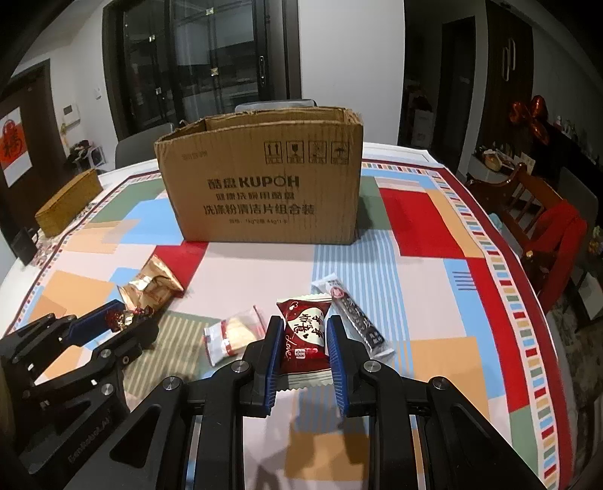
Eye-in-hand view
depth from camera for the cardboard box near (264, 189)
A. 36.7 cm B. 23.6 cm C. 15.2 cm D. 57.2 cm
B. 23.6 cm
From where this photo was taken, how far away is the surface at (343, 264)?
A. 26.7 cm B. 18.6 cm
A. 26.7 cm
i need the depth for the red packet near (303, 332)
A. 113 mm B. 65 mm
A. 113 mm
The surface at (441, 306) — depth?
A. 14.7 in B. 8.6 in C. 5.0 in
B. 8.6 in
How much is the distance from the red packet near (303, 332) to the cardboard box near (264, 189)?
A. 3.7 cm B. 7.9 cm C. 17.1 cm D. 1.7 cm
C. 17.1 cm
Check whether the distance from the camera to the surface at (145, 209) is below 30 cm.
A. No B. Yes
A. No
